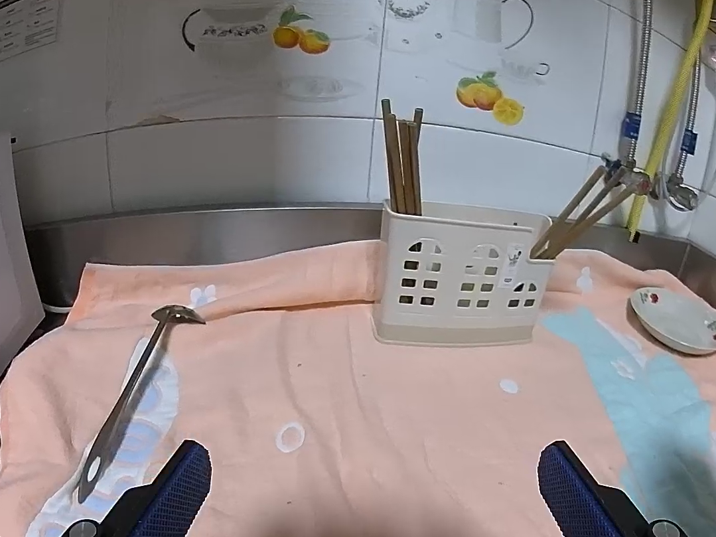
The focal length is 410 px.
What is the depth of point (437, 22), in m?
0.382
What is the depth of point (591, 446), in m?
0.323
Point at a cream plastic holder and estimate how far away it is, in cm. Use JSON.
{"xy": [460, 279], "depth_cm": 40.4}
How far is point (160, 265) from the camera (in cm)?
44.9
